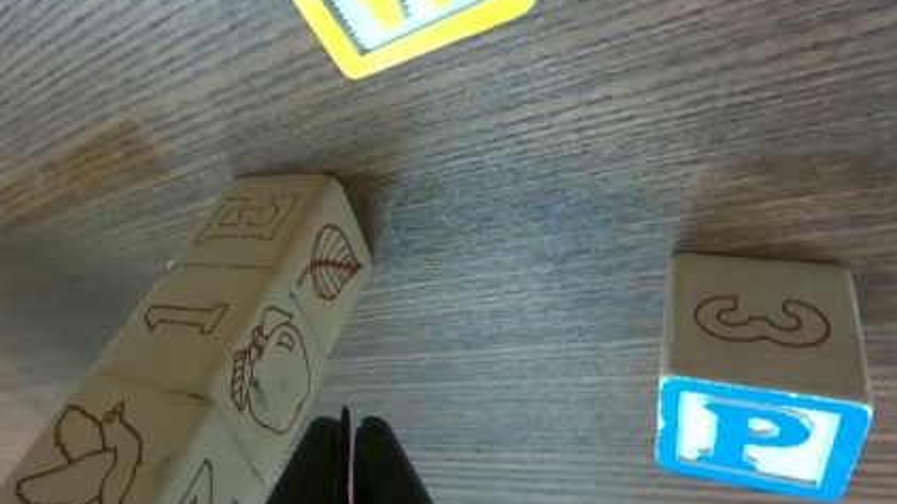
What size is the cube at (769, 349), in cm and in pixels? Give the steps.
True span ≈ 4.1 cm
Edges: (758, 488), (776, 262)
Span in pixels = √((776 - 758)² + (488 - 262)²) = 227 px
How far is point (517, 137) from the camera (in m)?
0.13
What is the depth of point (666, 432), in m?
0.12
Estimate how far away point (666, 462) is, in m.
0.13
